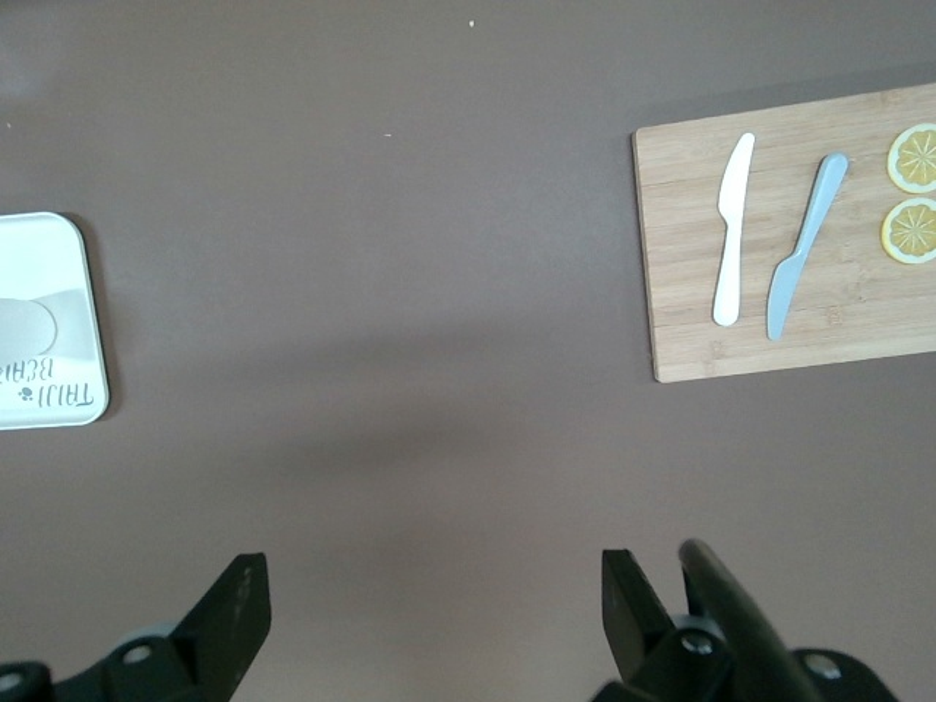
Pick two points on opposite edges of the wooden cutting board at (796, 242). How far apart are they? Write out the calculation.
Physical size ≈ 23.8 cm
Opposite edges: (781, 107), (811, 364)
Size in pixels = √((811 - 781)² + (364 - 107)²) = 259 px
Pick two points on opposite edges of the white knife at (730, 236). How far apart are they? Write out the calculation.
Physical size ≈ 16.9 cm
Opposite edges: (722, 325), (739, 139)
Size in pixels = √((739 - 722)² + (325 - 139)²) = 187 px
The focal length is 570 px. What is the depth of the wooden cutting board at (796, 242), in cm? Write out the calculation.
Distance from the camera = focal length · physical size / size in pixels = 570 · 23.8 / 259 = 52.4 cm
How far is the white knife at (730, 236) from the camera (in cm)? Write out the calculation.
Distance from the camera = focal length · physical size / size in pixels = 570 · 16.9 / 187 = 51.5 cm
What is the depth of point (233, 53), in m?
0.539
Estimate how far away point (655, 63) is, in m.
0.517
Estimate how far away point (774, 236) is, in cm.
51.8
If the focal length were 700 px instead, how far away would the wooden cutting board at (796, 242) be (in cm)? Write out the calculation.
Distance from the camera = focal length · physical size / size in pixels = 700 · 23.8 / 259 = 64.3 cm
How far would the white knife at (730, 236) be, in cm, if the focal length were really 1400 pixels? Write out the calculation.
Distance from the camera = focal length · physical size / size in pixels = 1400 · 16.9 / 187 = 126.5 cm
